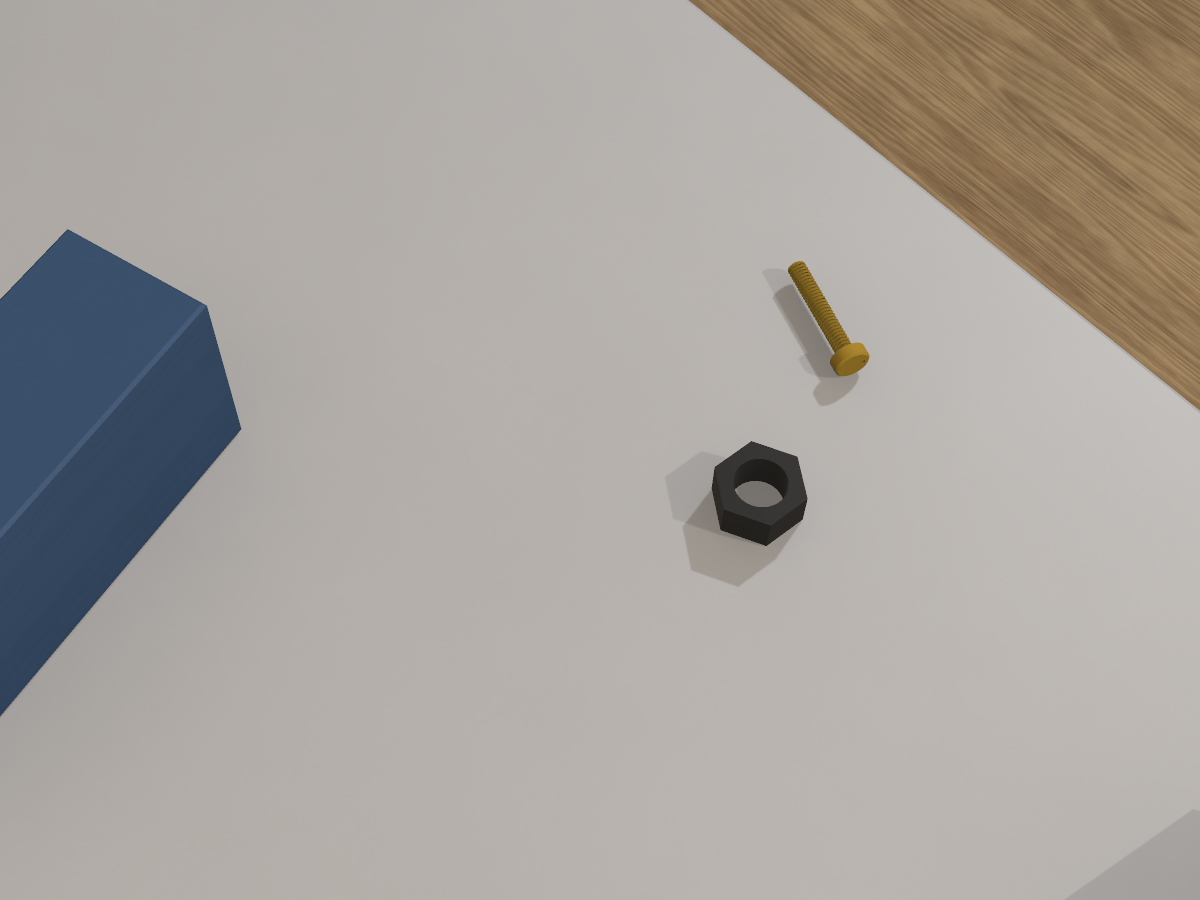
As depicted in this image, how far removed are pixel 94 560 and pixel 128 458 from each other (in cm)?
2.1

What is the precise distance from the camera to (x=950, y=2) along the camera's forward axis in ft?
5.16

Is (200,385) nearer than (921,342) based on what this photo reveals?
Yes

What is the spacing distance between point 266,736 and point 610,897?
0.222 feet

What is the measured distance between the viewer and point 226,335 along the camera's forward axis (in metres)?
0.38

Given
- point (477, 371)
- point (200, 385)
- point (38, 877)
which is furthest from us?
point (477, 371)

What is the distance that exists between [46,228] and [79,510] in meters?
0.09

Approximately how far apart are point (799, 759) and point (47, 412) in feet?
0.47

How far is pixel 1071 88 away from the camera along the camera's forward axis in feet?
5.01

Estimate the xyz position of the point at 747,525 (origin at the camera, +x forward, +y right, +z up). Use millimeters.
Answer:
(351, 28, -14)

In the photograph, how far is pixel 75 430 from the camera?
31.4 centimetres

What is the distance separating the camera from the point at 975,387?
0.37 metres

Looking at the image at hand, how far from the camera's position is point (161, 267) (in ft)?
1.26

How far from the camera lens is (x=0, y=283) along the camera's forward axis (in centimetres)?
38.2

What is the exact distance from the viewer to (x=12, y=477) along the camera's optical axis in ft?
1.02

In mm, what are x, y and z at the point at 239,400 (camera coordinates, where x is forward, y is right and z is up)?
(369, -71, 10)
